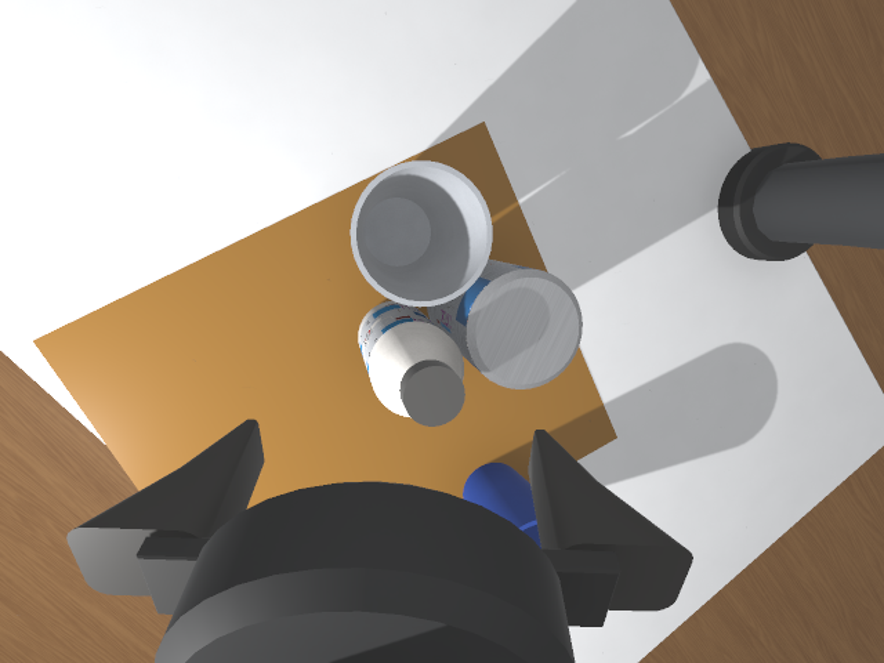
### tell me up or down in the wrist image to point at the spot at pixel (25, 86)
up

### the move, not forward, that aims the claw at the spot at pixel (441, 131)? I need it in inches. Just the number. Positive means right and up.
(+0.4, +1.3)

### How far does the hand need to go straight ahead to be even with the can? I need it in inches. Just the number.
5.0

